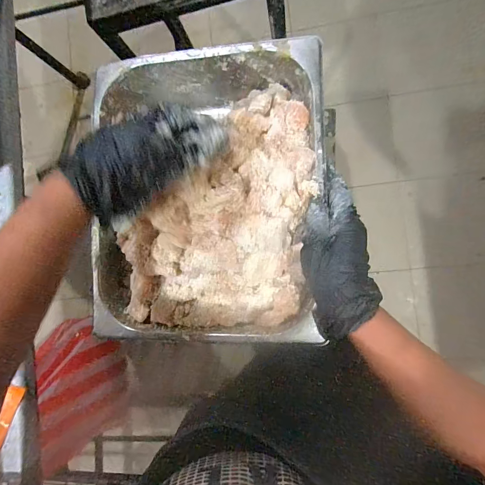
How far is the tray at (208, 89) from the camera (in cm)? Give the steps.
Edges: (206, 46), (208, 340)
Real size ≈ 32.1 cm
Size in the image = √((208 − 206)² + (340 − 46)²) = 294 px
Focal length ≈ 330 px
Distance from the camera = focal length × real size ÷ size in the image = 330 × 32.1 ÷ 294 = 36.0 cm
